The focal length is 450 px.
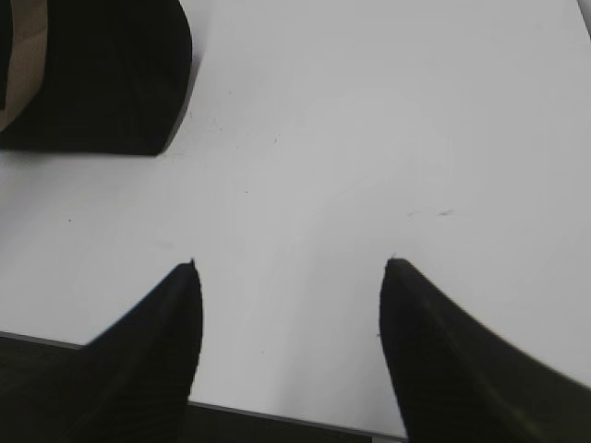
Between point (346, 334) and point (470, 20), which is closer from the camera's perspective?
point (346, 334)

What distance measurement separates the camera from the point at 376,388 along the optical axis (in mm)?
333

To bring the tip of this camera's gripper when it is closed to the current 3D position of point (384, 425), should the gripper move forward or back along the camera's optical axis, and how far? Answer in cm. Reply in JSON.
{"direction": "forward", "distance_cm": 19.9}

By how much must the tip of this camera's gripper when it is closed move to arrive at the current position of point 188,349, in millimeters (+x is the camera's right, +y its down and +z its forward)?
(-24, 8, -15)

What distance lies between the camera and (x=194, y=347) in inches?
4.36

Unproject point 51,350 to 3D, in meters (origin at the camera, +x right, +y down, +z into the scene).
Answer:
(-0.191, 0.113, 0.355)

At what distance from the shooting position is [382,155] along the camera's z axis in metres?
0.437

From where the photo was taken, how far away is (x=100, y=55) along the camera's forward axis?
37.4 centimetres

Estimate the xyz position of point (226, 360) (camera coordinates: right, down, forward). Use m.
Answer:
(-0.054, 0.119, 0.346)

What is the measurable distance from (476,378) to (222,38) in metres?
0.530

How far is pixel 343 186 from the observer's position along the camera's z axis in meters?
0.421

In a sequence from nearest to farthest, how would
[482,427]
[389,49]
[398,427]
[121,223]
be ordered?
[482,427] < [398,427] < [121,223] < [389,49]

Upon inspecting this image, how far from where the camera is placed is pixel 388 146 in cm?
44.2

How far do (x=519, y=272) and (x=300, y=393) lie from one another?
199 mm

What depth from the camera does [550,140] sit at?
0.435 metres

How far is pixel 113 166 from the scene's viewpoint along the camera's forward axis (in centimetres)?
44.5

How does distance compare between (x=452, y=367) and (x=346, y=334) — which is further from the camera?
(x=346, y=334)

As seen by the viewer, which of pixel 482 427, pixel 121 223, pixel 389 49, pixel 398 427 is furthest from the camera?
pixel 389 49

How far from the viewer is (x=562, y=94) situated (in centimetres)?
46.6

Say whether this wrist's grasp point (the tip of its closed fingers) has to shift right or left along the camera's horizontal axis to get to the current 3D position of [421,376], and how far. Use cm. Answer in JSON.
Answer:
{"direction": "right", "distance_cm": 2.6}

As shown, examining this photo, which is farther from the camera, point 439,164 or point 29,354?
point 439,164

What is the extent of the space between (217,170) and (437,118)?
225 mm

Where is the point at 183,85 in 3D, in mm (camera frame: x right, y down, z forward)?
(-116, -122, 462)

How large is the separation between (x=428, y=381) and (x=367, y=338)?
0.274m

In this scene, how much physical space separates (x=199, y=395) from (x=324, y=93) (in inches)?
12.39

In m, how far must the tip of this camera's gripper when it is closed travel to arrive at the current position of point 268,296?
0.256
